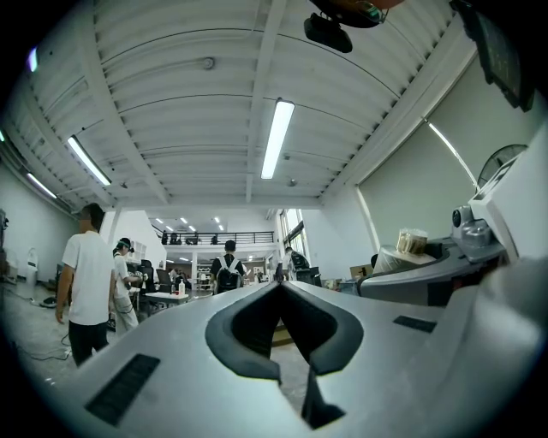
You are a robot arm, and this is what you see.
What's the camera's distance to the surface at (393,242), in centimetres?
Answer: 159.7 cm
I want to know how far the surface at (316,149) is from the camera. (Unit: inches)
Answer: 71.4 in
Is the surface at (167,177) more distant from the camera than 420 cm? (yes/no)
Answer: no
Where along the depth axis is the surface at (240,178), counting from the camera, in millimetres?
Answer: 2245 mm
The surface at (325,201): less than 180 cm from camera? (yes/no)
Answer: no
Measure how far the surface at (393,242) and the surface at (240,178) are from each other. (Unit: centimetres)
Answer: 281.0 cm
